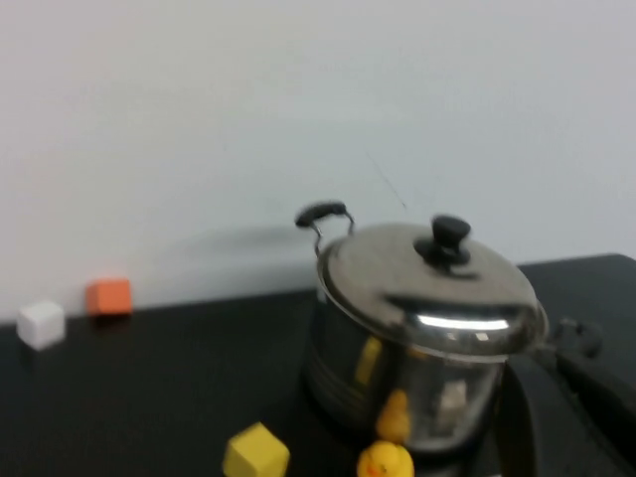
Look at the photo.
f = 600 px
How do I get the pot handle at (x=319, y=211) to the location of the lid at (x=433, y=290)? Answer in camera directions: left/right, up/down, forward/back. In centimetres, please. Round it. 10 cm to the right, 8 cm down, 18 cm back
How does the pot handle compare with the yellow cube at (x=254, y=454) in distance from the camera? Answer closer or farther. Farther
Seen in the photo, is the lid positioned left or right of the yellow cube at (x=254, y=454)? Right
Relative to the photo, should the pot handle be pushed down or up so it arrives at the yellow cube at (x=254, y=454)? Down
